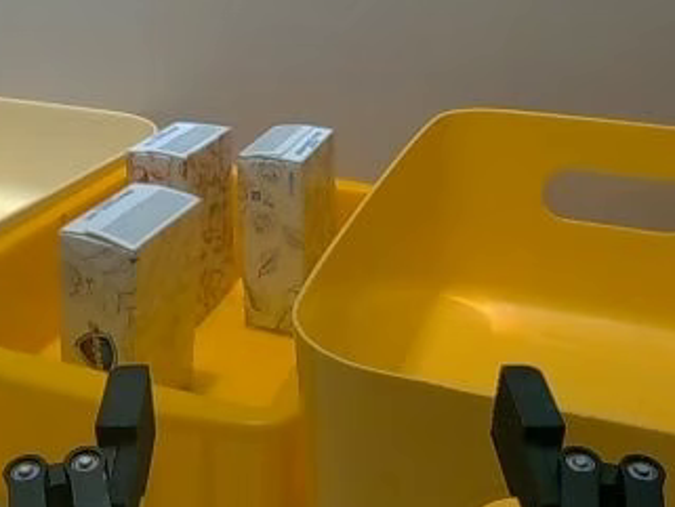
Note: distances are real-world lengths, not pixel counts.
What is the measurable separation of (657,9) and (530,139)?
0.096 metres

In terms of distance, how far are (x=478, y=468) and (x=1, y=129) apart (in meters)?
0.501

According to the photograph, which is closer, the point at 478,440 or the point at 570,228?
the point at 478,440

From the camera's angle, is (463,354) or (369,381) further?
(463,354)

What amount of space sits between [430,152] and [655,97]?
5.46 inches

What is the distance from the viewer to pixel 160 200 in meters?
0.346

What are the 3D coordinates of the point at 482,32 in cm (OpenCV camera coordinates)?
(8.4, -12.9, 48.4)

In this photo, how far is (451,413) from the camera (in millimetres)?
206

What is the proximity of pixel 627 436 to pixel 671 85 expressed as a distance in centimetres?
33.1

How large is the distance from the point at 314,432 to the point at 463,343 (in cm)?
24.0

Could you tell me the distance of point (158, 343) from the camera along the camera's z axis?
34.6cm

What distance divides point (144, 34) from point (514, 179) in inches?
10.34

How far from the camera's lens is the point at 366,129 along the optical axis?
0.526m

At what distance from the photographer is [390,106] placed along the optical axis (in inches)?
20.31

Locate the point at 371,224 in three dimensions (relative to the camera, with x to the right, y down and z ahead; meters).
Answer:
(0.013, -0.012, 0.334)

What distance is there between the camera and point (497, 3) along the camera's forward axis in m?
0.475

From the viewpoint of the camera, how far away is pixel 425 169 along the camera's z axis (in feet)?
1.399

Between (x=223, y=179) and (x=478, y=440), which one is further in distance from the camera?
(x=223, y=179)

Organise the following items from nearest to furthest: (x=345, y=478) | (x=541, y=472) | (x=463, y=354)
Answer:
(x=541, y=472) < (x=345, y=478) < (x=463, y=354)

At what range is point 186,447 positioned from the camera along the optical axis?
0.278m

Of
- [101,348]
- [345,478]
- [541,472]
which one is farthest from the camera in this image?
[101,348]

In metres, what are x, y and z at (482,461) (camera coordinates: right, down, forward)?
(0.036, 0.052, 0.210)

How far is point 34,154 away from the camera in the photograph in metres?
0.593
